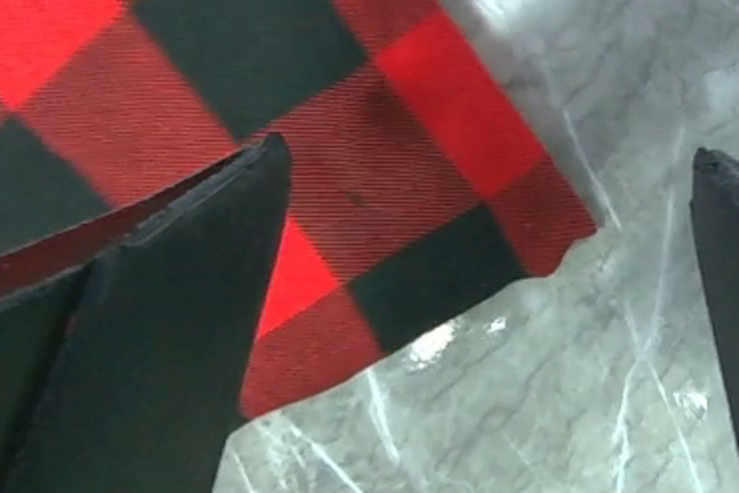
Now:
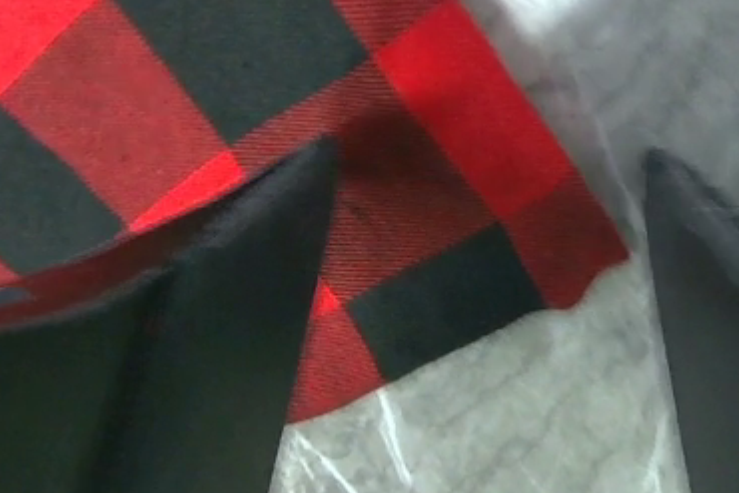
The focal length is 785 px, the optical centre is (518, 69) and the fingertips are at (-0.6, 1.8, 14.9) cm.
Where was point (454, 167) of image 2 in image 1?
[443, 156]
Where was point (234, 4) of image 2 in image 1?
[247, 17]
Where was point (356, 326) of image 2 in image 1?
[356, 304]
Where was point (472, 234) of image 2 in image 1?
[460, 215]
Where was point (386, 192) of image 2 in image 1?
[383, 181]
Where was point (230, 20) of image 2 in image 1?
[243, 32]
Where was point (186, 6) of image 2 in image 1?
[203, 20]
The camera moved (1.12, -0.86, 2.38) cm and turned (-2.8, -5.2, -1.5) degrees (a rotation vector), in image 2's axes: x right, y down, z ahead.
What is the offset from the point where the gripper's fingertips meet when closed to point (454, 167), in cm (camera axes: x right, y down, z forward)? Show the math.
In image 1: (443, 156)
Lens distortion: small
Corrected for the turn = (443, 156) rotated by (2.8, 5.2, 1.5) degrees = (513, 116)
Shift in x = 513 - 454 = 59 px
Pixels from centre = 513 - 518 = -5 px
Depth = (focal length × move right - pixels from centre × move ahead) / shift = (785 × 1.12 - (-5) × 2.38) / 59 = (879.2 - (-11.9)) / 59 = 891.1 / 59 = 15.1 cm
Right of the camera = (x - centre x) × depth / focal length = (454 - 518) × 15.1 / 785 = -1.2 cm
Down from the camera = (y - centre y) × depth / focal length = (167 - 69) × 15.1 / 785 = 1.9 cm
Offset = (right, down, depth) - fingertips = (-1.2, 1.9, 15.1) - (-0.6, 1.8, 14.9) = (-0.6, 0.1, 0.2) cm
Is that point where the fingertips would close? yes
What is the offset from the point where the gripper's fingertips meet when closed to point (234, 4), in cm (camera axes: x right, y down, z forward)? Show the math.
In image 1: (247, 17)
Lens distortion: small
Corrected for the turn = (247, 17) rotated by (2.8, 5.2, 1.5) degrees = (325, -26)
Shift in x = 325 - 234 = 91 px
Pixels from centre = 325 - 518 = -193 px
Depth = (focal length × move right - pixels from centre × move ahead) / shift = (785 × 1.12 - (-193) × 2.38) / 91 = (879.2 - (-459.34)) / 91 = 1338.54 / 91 = 14.7 cm
Right of the camera = (x - centre x) × depth / focal length = (234 - 518) × 14.7 / 785 = -5.3 cm
Down from the camera = (y - centre y) × depth / focal length = (4 - 69) × 14.7 / 785 = -1.2 cm
Offset = (right, down, depth) - fingertips = (-5.3, -1.2, 14.7) - (-0.6, 1.8, 14.9) = (-4.7, -3.0, -0.2) cm
Is that point where the fingertips would close? no
